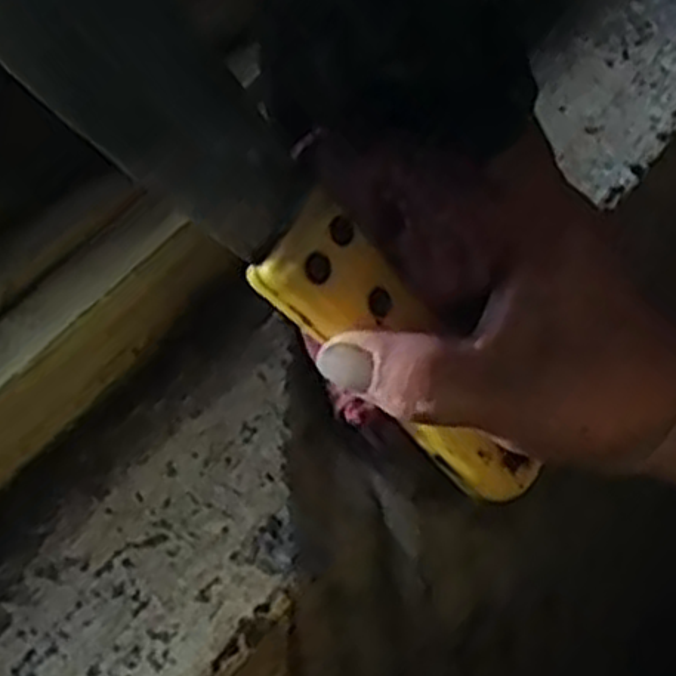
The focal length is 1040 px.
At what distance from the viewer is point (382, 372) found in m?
0.279

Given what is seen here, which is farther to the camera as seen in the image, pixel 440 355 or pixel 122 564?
pixel 122 564

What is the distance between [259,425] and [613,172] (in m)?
0.175

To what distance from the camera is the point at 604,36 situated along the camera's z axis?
461 millimetres

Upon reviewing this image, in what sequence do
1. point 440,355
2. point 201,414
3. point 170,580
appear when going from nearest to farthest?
1. point 440,355
2. point 170,580
3. point 201,414

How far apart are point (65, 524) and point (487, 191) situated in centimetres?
16.2

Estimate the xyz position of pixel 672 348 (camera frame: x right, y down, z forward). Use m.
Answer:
(0.099, 0.003, 0.304)

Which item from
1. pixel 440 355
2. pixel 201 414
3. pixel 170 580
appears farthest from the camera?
pixel 201 414

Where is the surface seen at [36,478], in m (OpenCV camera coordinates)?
(-0.094, 0.044, 0.338)

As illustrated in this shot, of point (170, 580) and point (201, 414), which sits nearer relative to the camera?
point (170, 580)

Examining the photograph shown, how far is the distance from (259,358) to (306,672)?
103mm

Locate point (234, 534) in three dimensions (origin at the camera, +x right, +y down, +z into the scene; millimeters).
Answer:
(-31, 59, 318)

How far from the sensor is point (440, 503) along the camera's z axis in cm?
33.1

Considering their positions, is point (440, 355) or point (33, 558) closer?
point (440, 355)

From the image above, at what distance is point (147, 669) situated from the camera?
29.4 cm

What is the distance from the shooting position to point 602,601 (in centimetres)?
53.5

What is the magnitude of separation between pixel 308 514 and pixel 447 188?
104 millimetres

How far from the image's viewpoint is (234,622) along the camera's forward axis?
0.299m

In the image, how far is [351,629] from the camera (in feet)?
1.079

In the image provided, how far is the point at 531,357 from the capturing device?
0.946 feet

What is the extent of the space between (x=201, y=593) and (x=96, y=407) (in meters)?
0.080

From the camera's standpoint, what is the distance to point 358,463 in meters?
0.318
